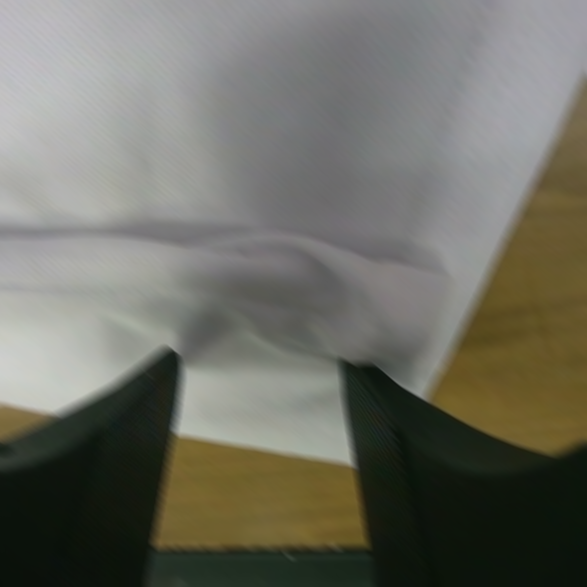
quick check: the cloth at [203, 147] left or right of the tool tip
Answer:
left
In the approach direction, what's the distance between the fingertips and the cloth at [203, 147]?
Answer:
1.4cm
